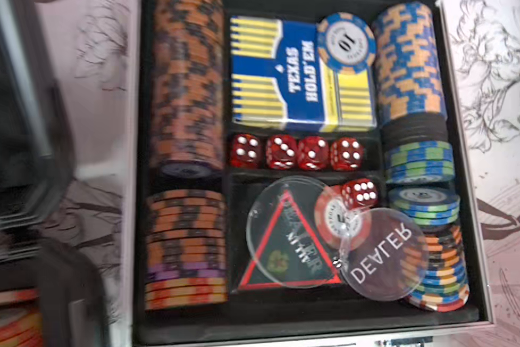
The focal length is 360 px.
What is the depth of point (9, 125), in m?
0.149
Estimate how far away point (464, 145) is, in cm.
22.6
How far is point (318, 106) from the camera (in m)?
0.218
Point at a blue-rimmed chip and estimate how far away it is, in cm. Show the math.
Position in the image: (346, 43)
Endpoints: (346, 12), (346, 73)
Apparent size = 73 - 12 = 61 px
Physical size ≈ 3.7 cm
Depth = focal length · physical size / apparent size = 360 · 3.7 / 61 = 21.8 cm
